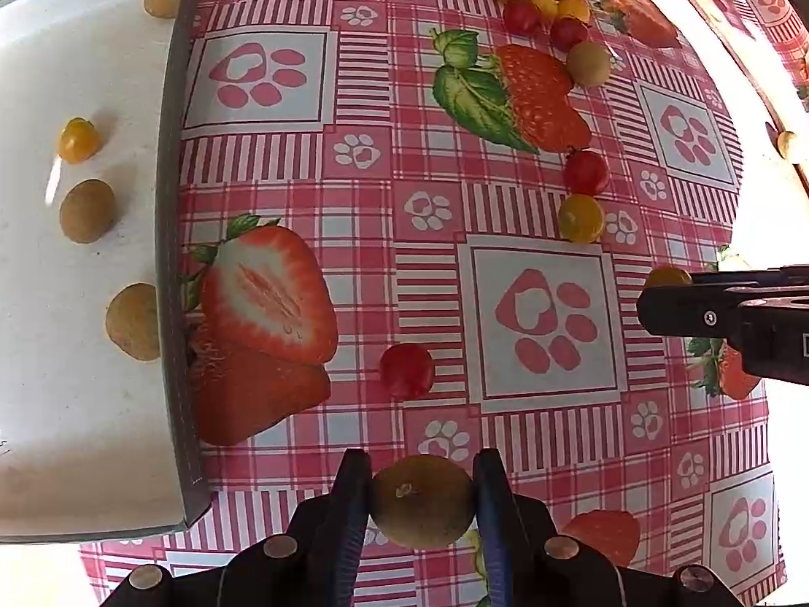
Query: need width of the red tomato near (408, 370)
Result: 2.0 cm
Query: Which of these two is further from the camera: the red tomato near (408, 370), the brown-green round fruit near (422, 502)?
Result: the red tomato
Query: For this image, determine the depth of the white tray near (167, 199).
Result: 13.8 cm
